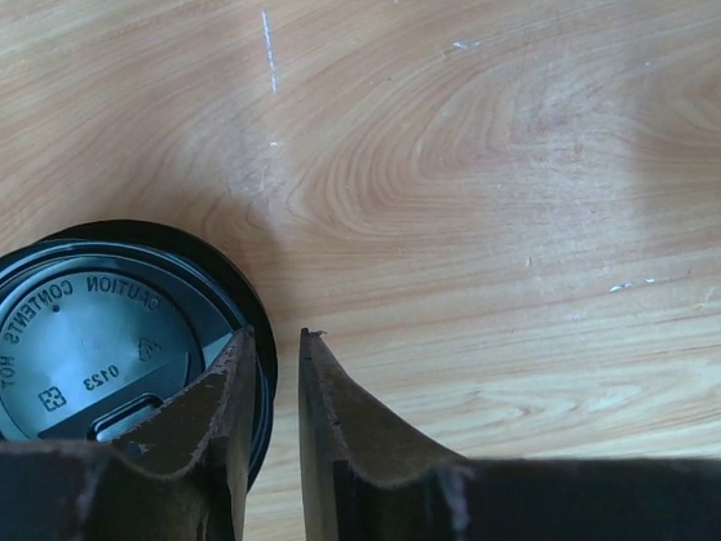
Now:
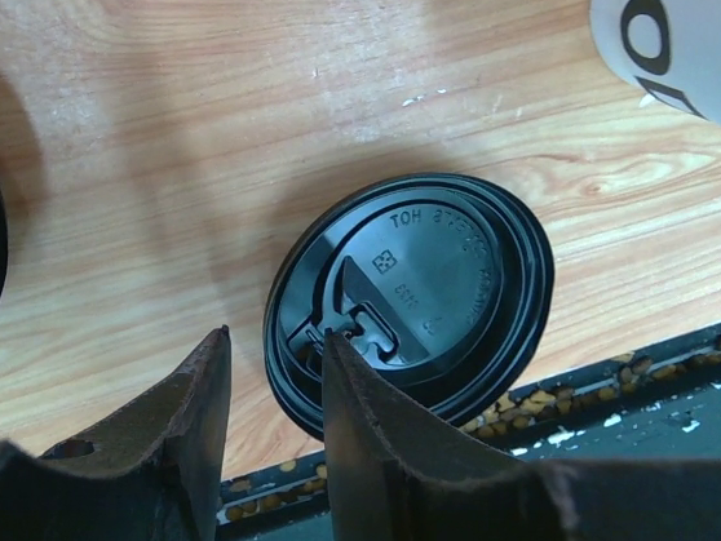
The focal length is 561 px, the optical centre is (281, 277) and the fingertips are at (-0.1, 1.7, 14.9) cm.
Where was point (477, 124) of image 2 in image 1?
[687, 311]
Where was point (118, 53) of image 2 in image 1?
[368, 241]
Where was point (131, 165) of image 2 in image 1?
[366, 324]
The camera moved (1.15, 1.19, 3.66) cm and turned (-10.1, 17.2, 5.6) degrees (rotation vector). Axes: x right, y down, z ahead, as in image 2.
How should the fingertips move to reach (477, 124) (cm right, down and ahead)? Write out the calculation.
In image 1: (687, 311)
Lens distortion: small
Corrected for the turn = (687, 311) rotated by (10.1, -17.2, -5.6) degrees = (470, 187)
Parallax in y = 187 - 124 = 63 px
Pixels from centre = 187 - 277 = -90 px
Depth = (focal length · move down - pixels from centre · move ahead) / parallax = (561 · 1.19 - (-90) · 3.66) / 63 = (667.59 - (-329.4)) / 63 = 996.99 / 63 = 15.8 cm
Right of the camera = (x - centre x) · depth / focal length = (477 - 281) · 15.8 / 561 = 5.5 cm
Down from the camera = (y - centre y) · depth / focal length = (124 - 277) · 15.8 / 561 = -4.3 cm
From the fingertips = (right, down, depth) - fingertips = (5.5, -4.3, 15.8) - (-0.1, 1.7, 14.9) = (5.6, -6.0, 0.9) cm
Would the fingertips close on that exact spot? no
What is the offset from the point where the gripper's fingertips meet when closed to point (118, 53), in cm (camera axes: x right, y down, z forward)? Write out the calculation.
In image 1: (368, 241)
Lens distortion: small
Corrected for the turn = (368, 241) rotated by (10.1, -17.2, -5.6) degrees = (189, 139)
Parallax in y = 139 - 53 = 86 px
Pixels from centre = 139 - 277 = -138 px
Depth = (focal length · move down - pixels from centre · move ahead) / parallax = (561 · 1.19 - (-138) · 3.66) / 86 = (667.59 - (-505.08)) / 86 = 1172.67 / 86 = 13.6 cm
Right of the camera = (x - centre x) · depth / focal length = (118 - 281) · 13.6 / 561 = -4.0 cm
Down from the camera = (y - centre y) · depth / focal length = (53 - 277) · 13.6 / 561 = -5.4 cm
From the fingertips = (right, down, depth) - fingertips = (-4.0, -5.4, 13.6) - (-0.1, 1.7, 14.9) = (-3.9, -7.1, -1.3) cm
Would the fingertips close on that exact spot? no
